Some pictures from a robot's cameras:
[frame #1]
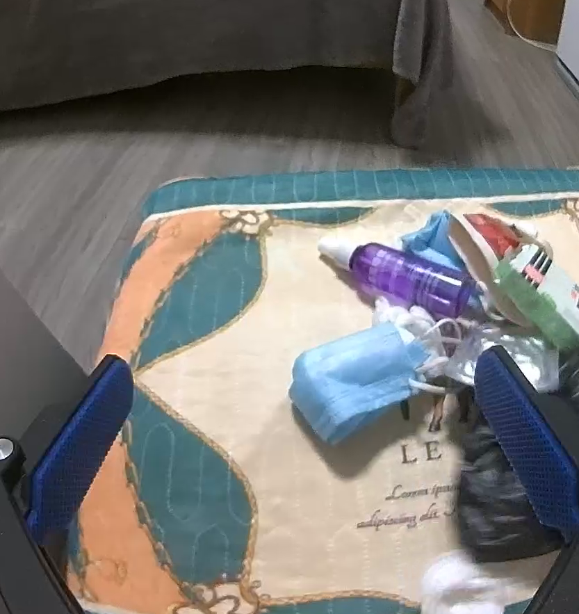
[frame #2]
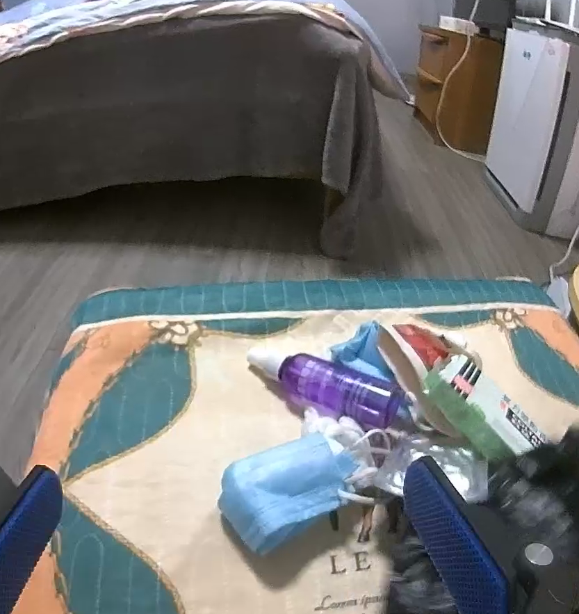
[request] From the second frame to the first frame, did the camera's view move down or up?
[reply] Down.
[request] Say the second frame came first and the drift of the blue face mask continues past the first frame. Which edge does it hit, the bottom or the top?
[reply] The top.
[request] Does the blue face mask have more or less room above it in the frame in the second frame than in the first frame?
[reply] More.
